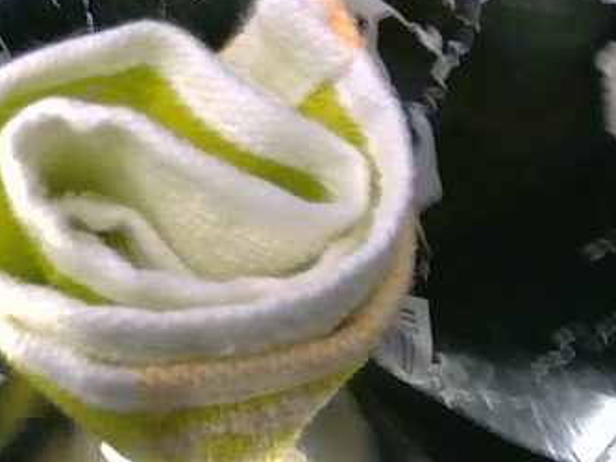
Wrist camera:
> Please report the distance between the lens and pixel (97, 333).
Around 7.4 cm
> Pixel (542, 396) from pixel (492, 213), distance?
Around 3.4 cm
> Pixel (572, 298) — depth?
Around 10.6 cm
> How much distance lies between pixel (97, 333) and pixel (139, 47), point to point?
Around 3.4 cm
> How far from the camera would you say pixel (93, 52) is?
Around 8.4 cm
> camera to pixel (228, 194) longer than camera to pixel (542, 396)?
No
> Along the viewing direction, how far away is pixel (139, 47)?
Around 8.4 cm
